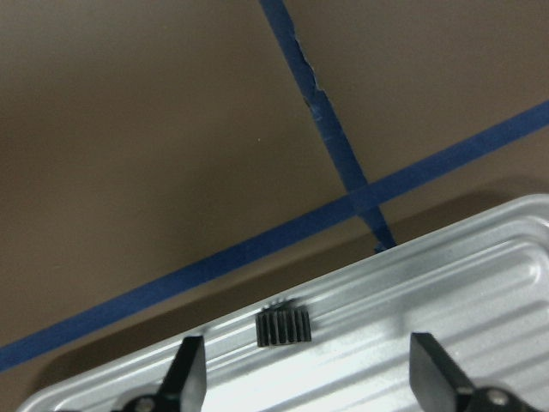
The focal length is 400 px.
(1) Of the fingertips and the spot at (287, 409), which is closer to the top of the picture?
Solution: The fingertips
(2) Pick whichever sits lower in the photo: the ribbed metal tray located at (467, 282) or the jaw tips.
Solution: The jaw tips
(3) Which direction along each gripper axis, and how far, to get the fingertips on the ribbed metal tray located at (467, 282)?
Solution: Right 6.9cm, then up 2.4cm, then forward 1.2cm
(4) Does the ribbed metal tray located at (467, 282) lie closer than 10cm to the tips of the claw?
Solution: Yes
